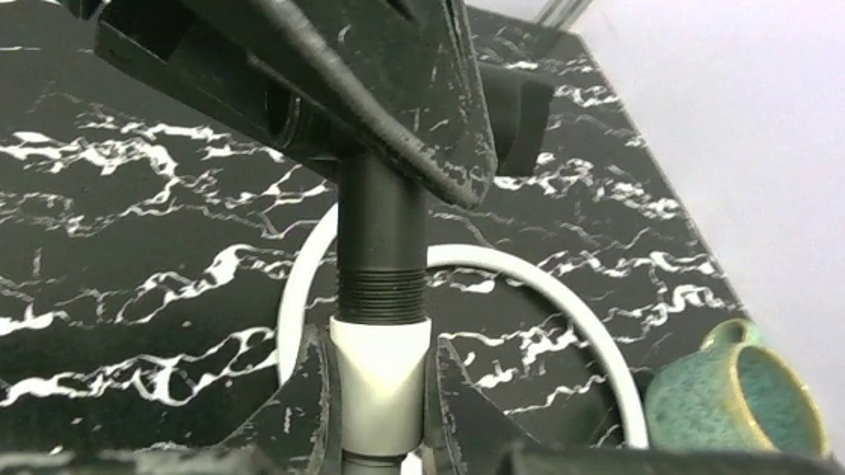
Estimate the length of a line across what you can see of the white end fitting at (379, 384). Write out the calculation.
True span: about 2.7 cm
Edge pixels: (378, 456), (381, 326)
Span in pixels = sqrt((381 - 378)^2 + (456 - 326)^2) = 130 px
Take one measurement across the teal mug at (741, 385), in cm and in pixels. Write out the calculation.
True span: about 10.8 cm
Edge pixels: (651, 383), (807, 388)
Span in pixels = sqrt((807 - 651)^2 + (388 - 383)^2) = 156 px
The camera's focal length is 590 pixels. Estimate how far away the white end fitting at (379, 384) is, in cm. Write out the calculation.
Depth = focal length * true span / span in pixels = 590 * 2.7 / 130 = 12.3 cm
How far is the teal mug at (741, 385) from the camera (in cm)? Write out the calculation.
Depth = focal length * true span / span in pixels = 590 * 10.8 / 156 = 40.8 cm
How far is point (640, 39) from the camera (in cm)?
69.5
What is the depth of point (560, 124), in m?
0.622
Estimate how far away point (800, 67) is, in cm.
55.6
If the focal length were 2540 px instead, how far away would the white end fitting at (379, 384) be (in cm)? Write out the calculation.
Depth = focal length * true span / span in pixels = 2540 * 2.7 / 130 = 52.8 cm
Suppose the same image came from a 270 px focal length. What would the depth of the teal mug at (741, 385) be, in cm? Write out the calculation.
Depth = focal length * true span / span in pixels = 270 * 10.8 / 156 = 18.7 cm
